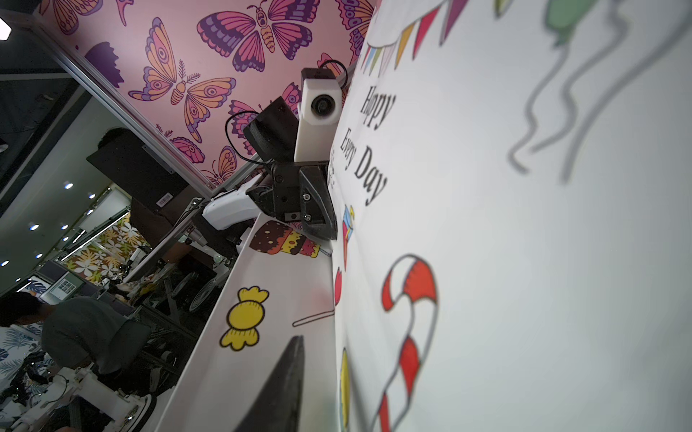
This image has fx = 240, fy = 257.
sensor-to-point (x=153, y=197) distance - 81.0 cm
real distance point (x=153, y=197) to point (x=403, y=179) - 97.7 cm
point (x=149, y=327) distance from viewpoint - 225.0 cm
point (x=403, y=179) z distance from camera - 7.5 cm
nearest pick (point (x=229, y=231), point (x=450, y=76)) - Point (x=450, y=76)
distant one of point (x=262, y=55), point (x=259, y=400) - Point (x=262, y=55)
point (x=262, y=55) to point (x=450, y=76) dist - 70.2 cm
